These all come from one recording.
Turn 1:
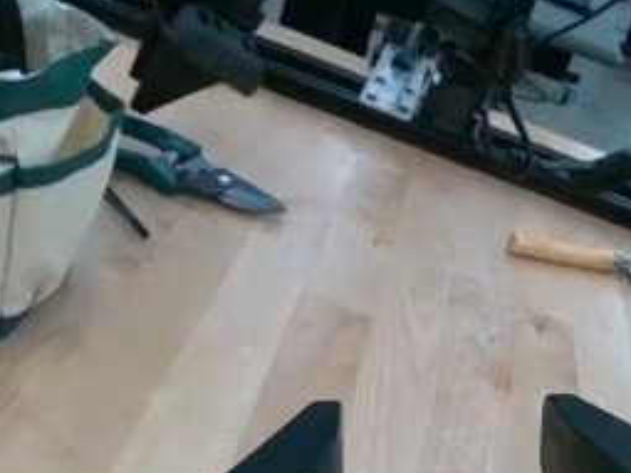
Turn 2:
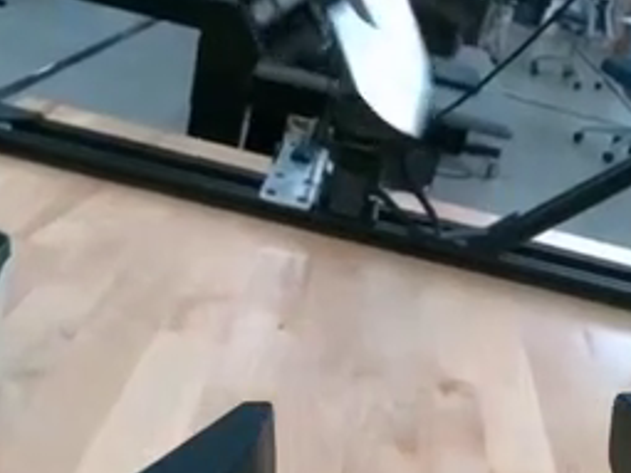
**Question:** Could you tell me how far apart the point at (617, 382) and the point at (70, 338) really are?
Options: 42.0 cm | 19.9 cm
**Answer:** 42.0 cm

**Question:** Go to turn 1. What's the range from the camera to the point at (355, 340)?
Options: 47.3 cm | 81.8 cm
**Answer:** 47.3 cm

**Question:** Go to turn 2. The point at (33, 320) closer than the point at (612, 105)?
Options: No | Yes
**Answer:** Yes

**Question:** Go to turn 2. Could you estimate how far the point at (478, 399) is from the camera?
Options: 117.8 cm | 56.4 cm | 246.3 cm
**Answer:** 56.4 cm

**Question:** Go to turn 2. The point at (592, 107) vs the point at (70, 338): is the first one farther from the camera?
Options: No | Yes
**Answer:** Yes

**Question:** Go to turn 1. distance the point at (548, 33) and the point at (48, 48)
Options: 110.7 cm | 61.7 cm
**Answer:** 61.7 cm

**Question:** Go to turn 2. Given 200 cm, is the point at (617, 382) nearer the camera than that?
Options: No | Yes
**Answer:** Yes

